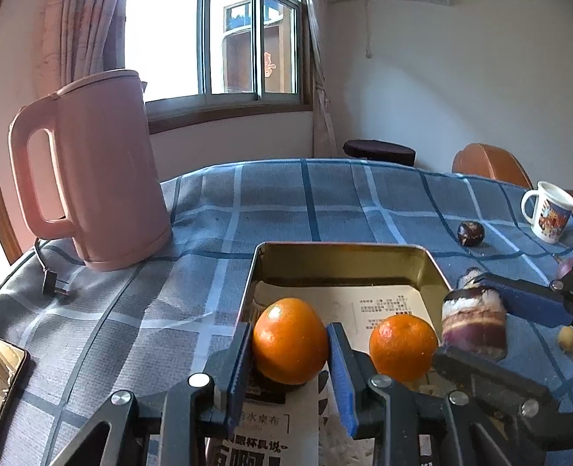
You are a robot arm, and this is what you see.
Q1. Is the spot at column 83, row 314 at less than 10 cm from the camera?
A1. no

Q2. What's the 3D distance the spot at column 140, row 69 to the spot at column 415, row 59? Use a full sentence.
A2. The estimated distance from the spot at column 415, row 59 to the spot at column 140, row 69 is 223.4 cm.

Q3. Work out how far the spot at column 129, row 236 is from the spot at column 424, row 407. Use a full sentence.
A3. The spot at column 129, row 236 and the spot at column 424, row 407 sit about 31.4 cm from each other.

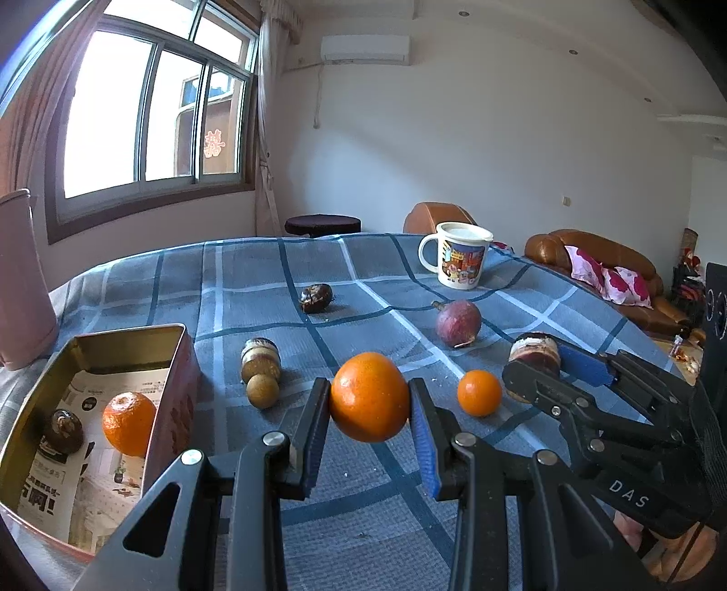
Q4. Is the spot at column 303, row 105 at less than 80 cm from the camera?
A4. no

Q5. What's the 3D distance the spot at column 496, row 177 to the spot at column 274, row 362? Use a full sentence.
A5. The estimated distance from the spot at column 274, row 362 to the spot at column 496, row 177 is 266.9 cm.

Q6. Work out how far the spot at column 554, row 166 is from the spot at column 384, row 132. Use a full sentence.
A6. The spot at column 554, row 166 and the spot at column 384, row 132 sit about 170.1 cm from each other.

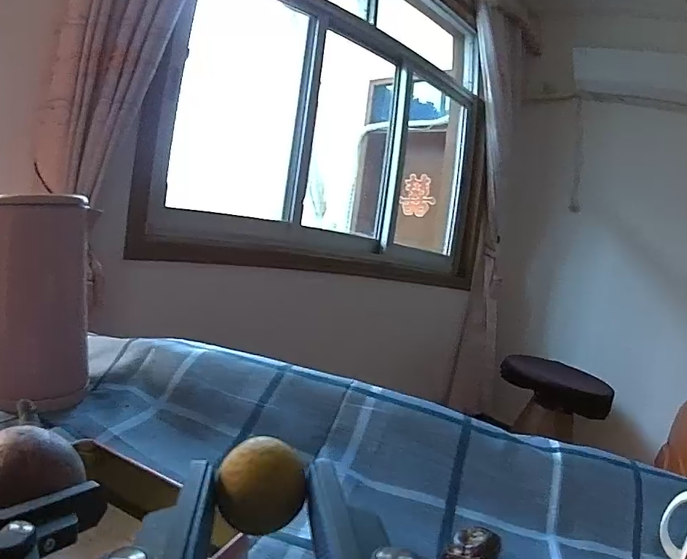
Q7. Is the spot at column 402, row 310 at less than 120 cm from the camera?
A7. no

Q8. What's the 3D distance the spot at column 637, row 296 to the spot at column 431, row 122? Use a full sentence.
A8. The estimated distance from the spot at column 431, row 122 to the spot at column 637, row 296 is 142.2 cm.

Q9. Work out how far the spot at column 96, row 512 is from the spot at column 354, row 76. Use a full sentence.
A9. The spot at column 96, row 512 and the spot at column 354, row 76 sit about 193.3 cm from each other.

